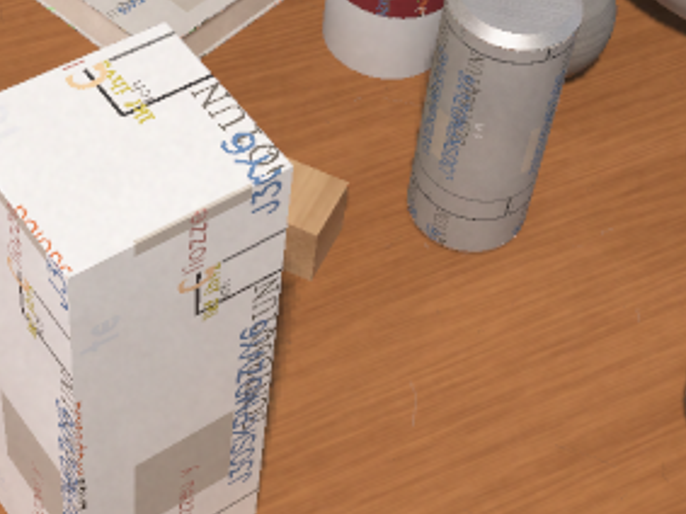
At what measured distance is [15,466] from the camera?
601mm

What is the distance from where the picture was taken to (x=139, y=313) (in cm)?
49.0

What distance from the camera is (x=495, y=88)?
0.651 meters

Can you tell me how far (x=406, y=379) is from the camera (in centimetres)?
69.7

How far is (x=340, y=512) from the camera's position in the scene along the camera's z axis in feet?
2.160

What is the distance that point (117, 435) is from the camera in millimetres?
534

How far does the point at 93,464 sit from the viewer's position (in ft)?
1.764
